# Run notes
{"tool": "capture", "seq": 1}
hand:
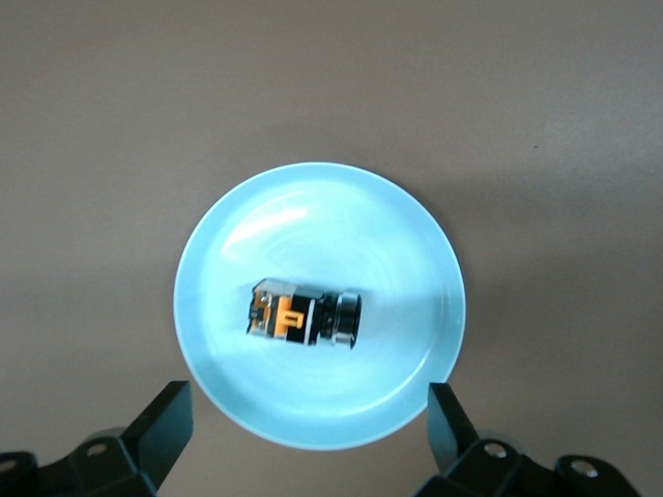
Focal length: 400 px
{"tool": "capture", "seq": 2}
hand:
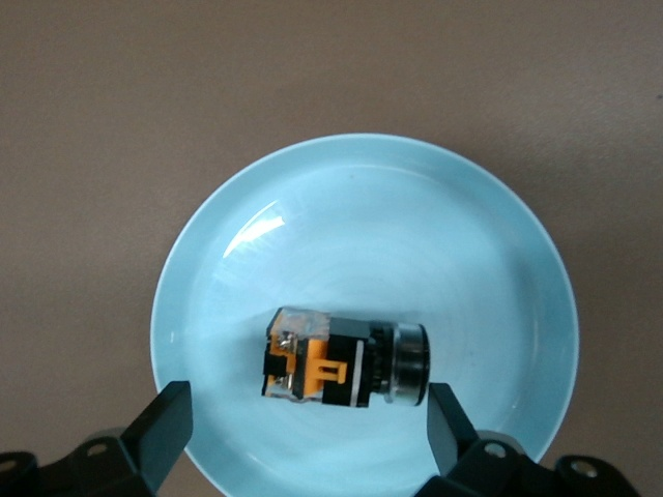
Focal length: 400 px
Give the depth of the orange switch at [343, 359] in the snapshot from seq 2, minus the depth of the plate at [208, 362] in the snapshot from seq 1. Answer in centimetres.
-11.3 centimeters
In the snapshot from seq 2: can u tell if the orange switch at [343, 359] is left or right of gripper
Right
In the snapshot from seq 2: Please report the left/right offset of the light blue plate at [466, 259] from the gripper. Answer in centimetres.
7.0 centimeters right
